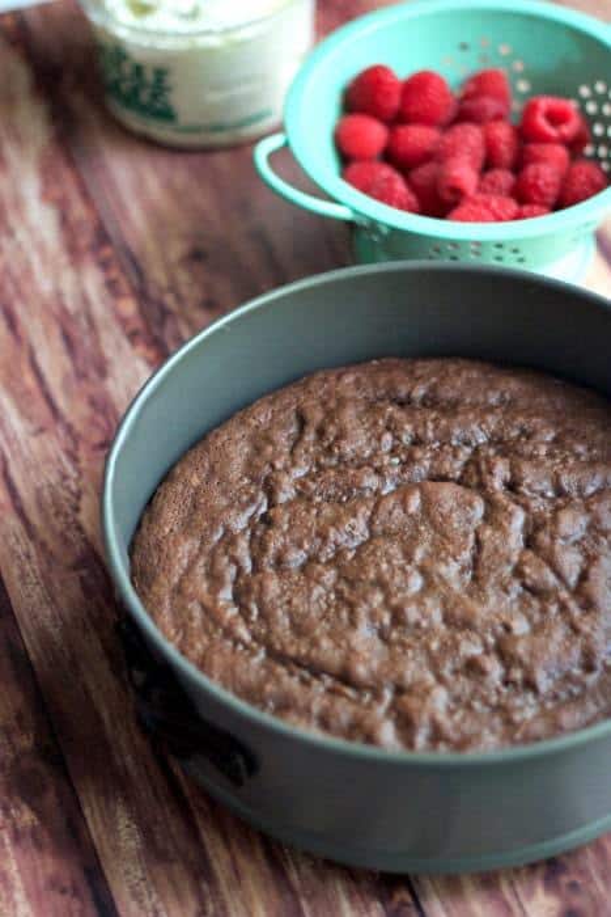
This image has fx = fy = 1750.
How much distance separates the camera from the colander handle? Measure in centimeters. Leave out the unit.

53.7

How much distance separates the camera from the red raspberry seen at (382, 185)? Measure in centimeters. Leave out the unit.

55.5

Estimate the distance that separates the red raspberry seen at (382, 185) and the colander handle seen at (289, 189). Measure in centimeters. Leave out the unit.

3.5

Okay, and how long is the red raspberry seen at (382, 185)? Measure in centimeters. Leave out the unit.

2.6

